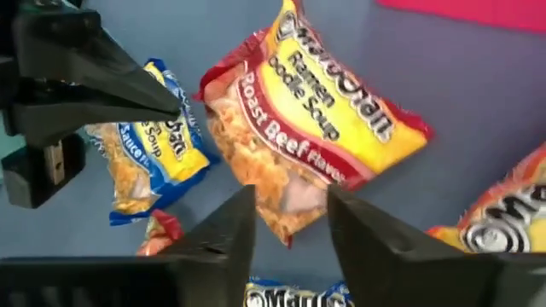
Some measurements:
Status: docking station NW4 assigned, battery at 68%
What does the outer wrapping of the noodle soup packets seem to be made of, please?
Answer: It seems to be made of thin, flexible plastic.
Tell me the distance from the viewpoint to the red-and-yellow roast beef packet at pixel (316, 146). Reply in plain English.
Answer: Roughly 15.4 centimetres.
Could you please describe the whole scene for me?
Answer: Several colourful packets of ramen noodle soup are scattered on a flat surface, some of them only partly in view. Dark gripper fingers reach in from the bottom edge, and another black gripper-like device is at the left.
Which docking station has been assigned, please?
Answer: Docking station NW4
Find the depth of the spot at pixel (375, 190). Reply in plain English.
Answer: Around 17.4 centimetres.
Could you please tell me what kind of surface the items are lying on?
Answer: A flat, blue-grey surface
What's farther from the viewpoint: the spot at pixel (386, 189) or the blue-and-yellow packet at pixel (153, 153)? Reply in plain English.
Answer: Probably the blue-and-yellow packet at pixel (153, 153).
